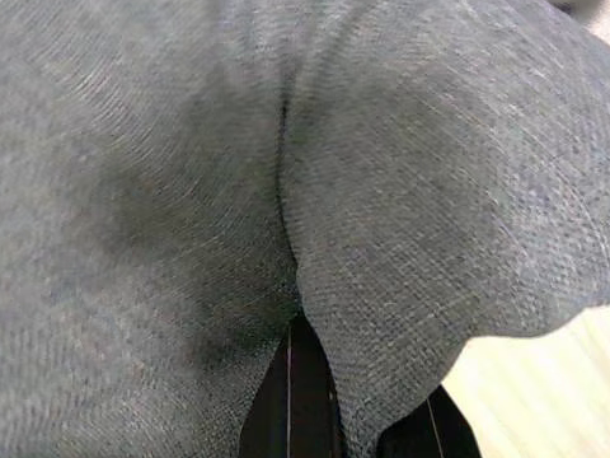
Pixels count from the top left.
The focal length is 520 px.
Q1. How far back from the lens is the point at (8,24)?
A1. About 9.4 centimetres

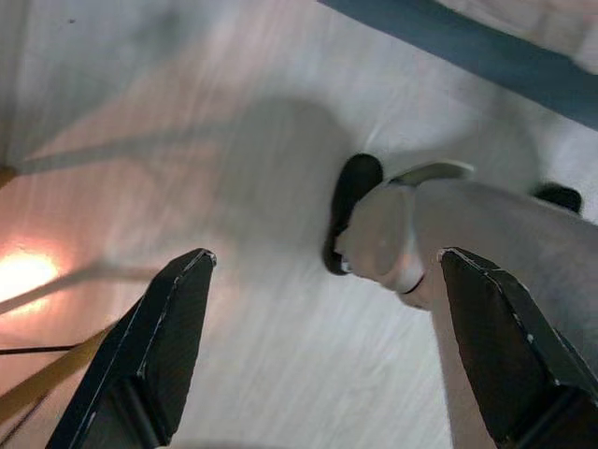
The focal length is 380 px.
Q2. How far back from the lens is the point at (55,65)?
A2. About 57.1 centimetres

